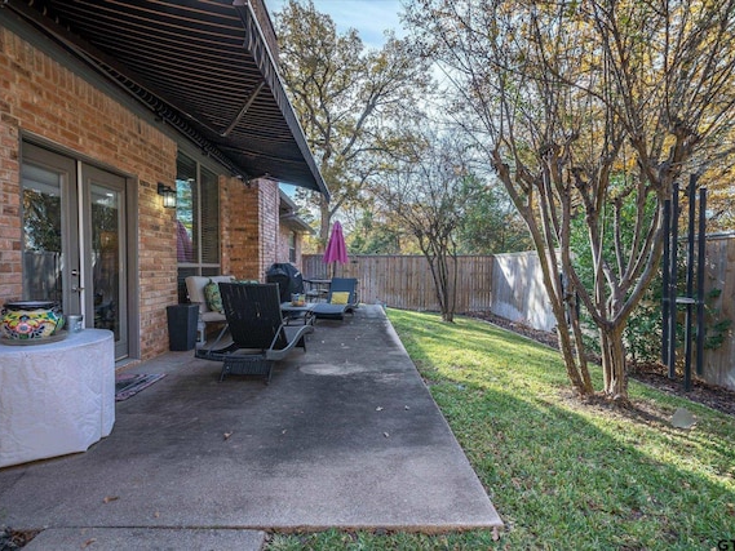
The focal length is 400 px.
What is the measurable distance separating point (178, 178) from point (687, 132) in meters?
6.15

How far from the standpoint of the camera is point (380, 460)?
2.51 m

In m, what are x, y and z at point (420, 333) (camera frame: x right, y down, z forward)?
(1.00, 1.10, 7.58)

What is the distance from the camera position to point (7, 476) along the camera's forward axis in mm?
2266

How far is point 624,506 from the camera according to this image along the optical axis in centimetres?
217

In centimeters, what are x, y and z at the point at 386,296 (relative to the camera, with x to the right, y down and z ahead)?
(68, 73, 1419)

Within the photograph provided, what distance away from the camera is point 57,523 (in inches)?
73.4

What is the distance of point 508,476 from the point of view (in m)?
2.40

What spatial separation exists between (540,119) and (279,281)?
5.97 m

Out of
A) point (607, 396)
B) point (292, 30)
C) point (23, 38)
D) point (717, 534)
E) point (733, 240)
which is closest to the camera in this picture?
point (717, 534)

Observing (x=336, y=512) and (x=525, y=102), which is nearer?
(x=336, y=512)

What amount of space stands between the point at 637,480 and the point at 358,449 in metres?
1.70

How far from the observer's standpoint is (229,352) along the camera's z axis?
4.46 m

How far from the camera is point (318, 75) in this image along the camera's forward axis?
16.5 meters

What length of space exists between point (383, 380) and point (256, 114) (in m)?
3.18

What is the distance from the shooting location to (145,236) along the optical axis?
189 inches

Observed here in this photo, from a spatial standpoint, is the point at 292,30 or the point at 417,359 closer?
the point at 417,359

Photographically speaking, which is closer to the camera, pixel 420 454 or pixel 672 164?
pixel 420 454

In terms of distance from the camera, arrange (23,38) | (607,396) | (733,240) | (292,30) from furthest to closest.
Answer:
(292,30) → (733,240) → (607,396) → (23,38)

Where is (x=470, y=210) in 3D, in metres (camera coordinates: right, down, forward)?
(4.23, -2.65, 16.48)

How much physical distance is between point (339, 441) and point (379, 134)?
641 inches

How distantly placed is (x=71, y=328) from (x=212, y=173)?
4.92 metres

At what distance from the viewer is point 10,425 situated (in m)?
2.30
